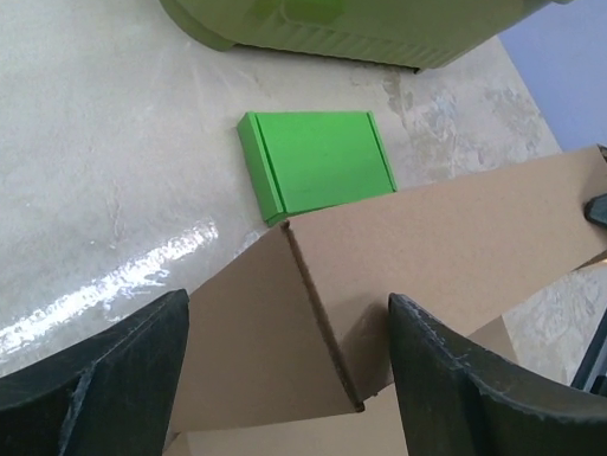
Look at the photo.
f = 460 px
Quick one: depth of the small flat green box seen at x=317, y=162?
36.5 cm
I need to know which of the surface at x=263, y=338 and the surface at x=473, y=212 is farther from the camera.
the surface at x=473, y=212
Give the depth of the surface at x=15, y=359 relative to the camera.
24.4 cm
